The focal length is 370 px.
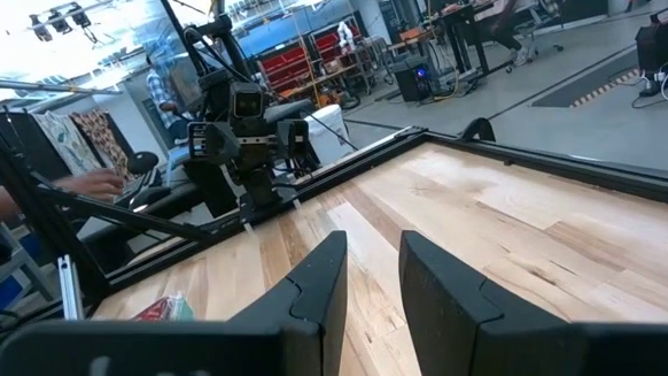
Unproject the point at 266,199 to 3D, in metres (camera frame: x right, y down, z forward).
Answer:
(-0.135, 0.023, 0.749)

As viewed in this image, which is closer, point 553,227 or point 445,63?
point 553,227

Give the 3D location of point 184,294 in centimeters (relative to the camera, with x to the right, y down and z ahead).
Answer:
(-23.8, 16.9, 59.0)

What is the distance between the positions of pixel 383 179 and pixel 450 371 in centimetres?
64.2

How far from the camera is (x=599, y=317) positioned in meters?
0.27

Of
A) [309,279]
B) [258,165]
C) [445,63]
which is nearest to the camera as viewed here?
[309,279]

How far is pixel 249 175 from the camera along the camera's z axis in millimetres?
728

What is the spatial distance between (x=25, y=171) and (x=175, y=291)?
0.32 meters

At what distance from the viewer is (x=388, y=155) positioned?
79.6 centimetres

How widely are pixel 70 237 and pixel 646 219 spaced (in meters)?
0.85

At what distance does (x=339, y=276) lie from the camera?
0.08 m

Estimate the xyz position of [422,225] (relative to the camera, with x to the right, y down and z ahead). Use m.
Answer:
(0.118, 0.050, 0.495)

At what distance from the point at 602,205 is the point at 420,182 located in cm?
27.6

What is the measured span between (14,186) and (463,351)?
2.581 ft

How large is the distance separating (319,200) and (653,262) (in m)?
0.53

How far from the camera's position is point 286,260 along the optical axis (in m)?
0.56

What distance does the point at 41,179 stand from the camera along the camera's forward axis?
64.1 centimetres

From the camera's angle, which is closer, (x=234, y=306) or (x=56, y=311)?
(x=234, y=306)

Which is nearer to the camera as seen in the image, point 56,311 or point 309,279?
point 309,279

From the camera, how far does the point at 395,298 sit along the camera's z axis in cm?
38.4

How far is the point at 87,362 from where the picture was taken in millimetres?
35

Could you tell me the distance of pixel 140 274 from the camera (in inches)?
28.36

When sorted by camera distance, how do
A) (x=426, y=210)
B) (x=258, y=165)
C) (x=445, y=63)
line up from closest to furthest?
(x=426, y=210) → (x=258, y=165) → (x=445, y=63)
